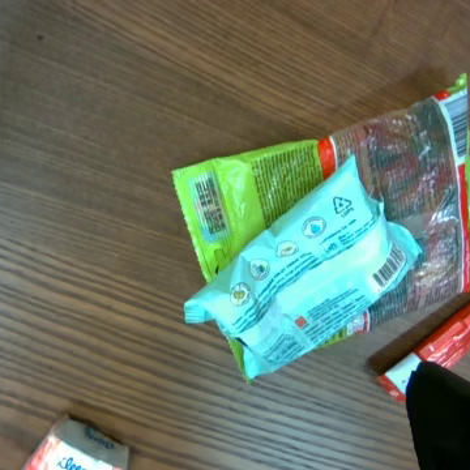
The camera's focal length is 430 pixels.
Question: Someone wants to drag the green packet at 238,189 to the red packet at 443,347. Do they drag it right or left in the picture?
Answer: Right

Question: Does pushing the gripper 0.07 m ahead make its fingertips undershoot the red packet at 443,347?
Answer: Yes

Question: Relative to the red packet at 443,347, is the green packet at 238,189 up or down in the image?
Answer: Up

